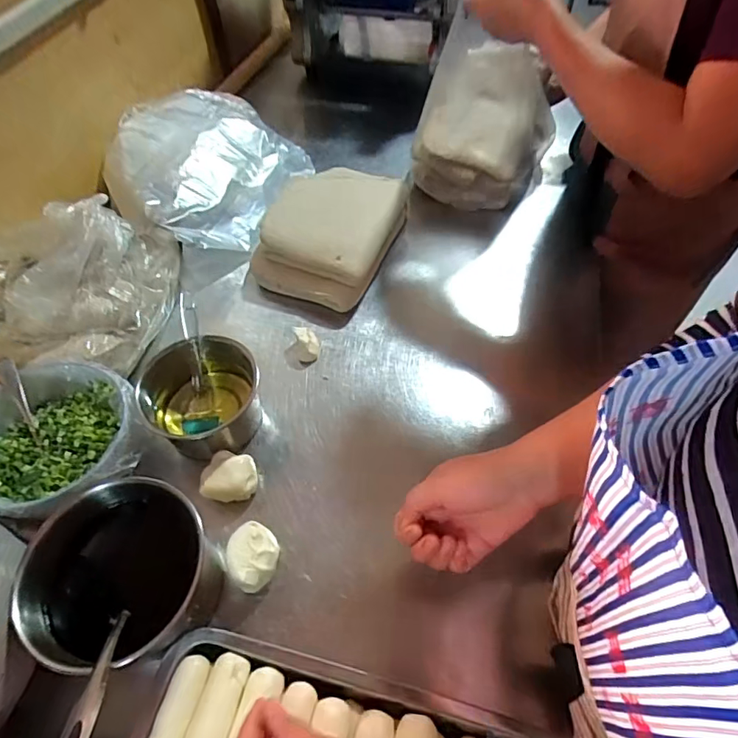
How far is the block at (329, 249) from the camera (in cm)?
73.1
